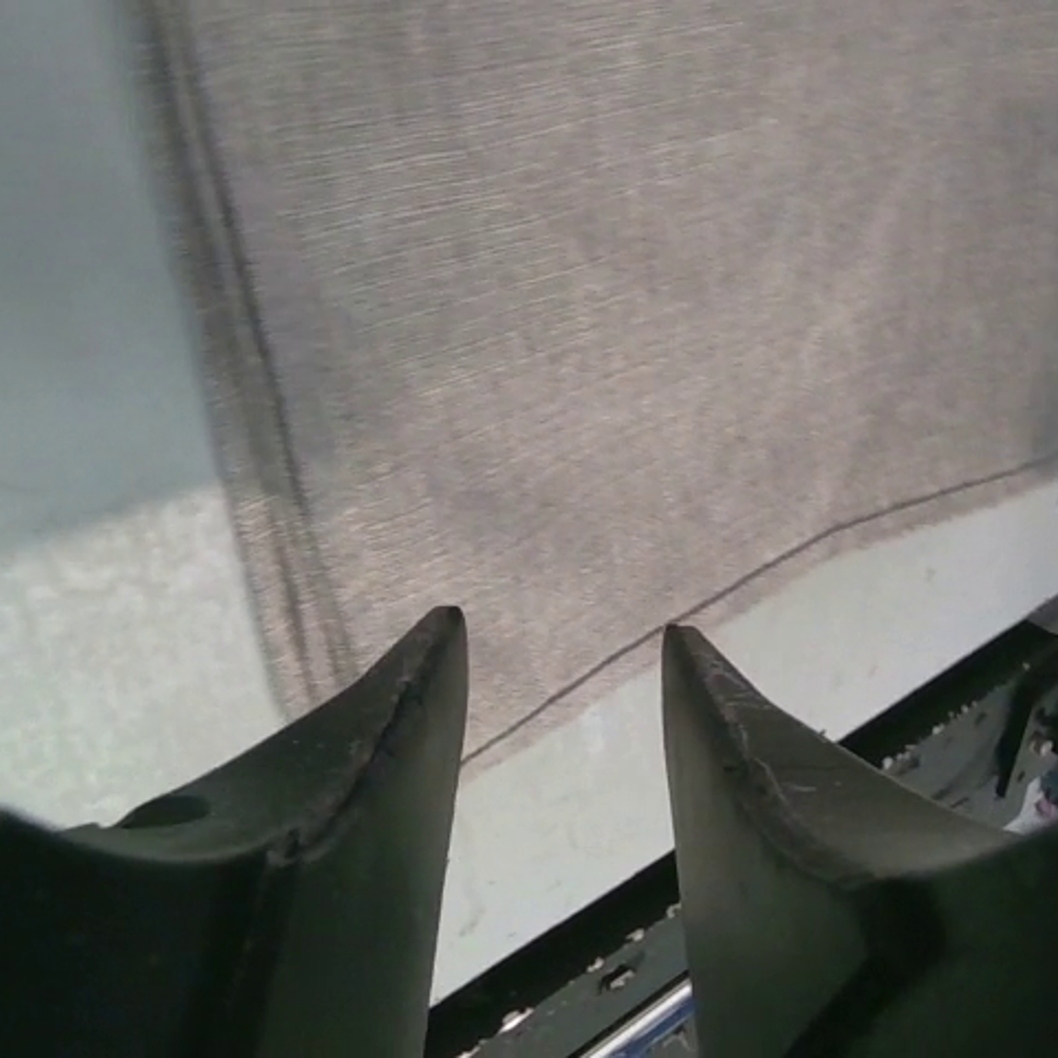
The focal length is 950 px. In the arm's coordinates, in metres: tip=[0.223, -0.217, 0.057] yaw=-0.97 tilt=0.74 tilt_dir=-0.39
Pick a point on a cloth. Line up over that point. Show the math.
Cloth: at (633, 254)
Spot straight below the gripper: (404, 524)
Gap right in the picture ≈ 0.055 m
Gap up in the picture ≈ 0.045 m
Picture right, in the arm's axes = (cos(yaw), sin(yaw)) = (cos(-0.97), sin(-0.97)) = (0.565, -0.825)
Picture up, in the arm's axes = (-sin(yaw), cos(yaw)) = (0.825, 0.565)
Move = gap right · picture right + gap up · picture up = 0.055 · (0.565, -0.825) + 0.045 · (0.825, 0.565) = (0.068, -0.020) m
Target = tip + move = (0.223, -0.217) + (0.068, -0.020) = (0.291, -0.237) m
Distance to move = √(0.068² + (-0.020)²) = 0.071 m
Lined up before moving (within 0.02 m)? 0.071 ≥ 0.02, so no
